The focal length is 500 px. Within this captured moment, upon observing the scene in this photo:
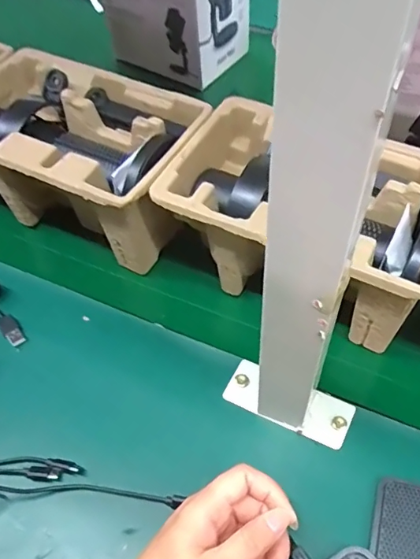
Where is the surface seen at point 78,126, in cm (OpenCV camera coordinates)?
(-12.7, -14.6, 50.6)

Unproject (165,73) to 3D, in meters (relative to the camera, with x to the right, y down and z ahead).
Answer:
(-0.056, -0.265, 0.679)

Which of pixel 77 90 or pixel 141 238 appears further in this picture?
pixel 77 90

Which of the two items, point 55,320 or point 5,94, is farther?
point 5,94

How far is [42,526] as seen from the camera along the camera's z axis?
1.138 ft

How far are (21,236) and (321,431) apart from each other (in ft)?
1.24

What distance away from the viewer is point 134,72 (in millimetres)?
748

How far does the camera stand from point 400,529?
320 mm

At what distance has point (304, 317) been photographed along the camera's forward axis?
0.864 feet

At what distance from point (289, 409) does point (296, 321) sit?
0.11 meters

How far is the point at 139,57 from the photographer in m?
0.70

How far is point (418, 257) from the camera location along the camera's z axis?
1.173 ft

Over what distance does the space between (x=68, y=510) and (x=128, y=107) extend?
364 mm

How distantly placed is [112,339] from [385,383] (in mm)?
250

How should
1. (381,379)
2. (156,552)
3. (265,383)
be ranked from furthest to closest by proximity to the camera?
1. (381,379)
2. (265,383)
3. (156,552)

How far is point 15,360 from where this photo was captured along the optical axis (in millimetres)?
431

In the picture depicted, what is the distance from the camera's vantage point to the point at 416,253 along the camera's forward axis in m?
0.36

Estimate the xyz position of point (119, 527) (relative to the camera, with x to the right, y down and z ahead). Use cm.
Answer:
(-6.4, 17.6, 33.9)

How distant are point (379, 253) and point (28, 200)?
13.63 inches

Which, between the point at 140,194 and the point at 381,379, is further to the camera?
the point at 381,379

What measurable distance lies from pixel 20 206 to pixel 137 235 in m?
0.15

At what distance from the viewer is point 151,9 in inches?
24.59

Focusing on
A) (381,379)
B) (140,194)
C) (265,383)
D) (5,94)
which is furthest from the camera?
(5,94)
